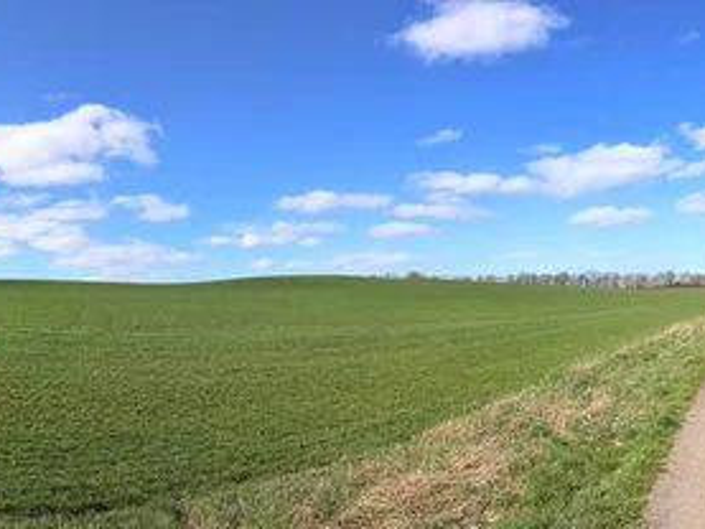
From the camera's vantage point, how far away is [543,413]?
1634 cm

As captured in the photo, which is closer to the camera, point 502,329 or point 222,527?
point 222,527

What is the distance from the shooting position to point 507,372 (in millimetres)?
31426

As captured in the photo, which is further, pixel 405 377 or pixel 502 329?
pixel 502 329

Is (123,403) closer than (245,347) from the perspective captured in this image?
Yes

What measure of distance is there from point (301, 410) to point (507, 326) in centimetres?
3433

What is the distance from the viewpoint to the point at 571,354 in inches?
1476

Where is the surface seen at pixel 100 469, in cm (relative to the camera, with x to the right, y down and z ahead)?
(-547, 448, 1683)

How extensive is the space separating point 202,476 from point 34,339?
27.7 metres

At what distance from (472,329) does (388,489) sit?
1644 inches

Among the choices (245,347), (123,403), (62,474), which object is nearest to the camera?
(62,474)

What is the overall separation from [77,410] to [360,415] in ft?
27.4

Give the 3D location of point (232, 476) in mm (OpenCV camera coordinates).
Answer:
(-2479, 4391, 16405)

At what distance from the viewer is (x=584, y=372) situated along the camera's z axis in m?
26.5

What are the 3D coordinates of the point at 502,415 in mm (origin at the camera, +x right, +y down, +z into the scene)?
(3091, 3229, 18015)

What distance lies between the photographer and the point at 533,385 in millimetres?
26867

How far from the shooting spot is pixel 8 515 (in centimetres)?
1404

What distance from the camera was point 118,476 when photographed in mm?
16275

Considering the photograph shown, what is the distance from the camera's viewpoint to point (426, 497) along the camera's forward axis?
35.5 ft

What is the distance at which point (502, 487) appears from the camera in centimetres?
1057

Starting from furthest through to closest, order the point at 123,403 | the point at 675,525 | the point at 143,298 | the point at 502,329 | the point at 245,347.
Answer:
1. the point at 143,298
2. the point at 502,329
3. the point at 245,347
4. the point at 123,403
5. the point at 675,525

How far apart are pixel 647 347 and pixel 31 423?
75.6ft

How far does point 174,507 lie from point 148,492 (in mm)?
1395
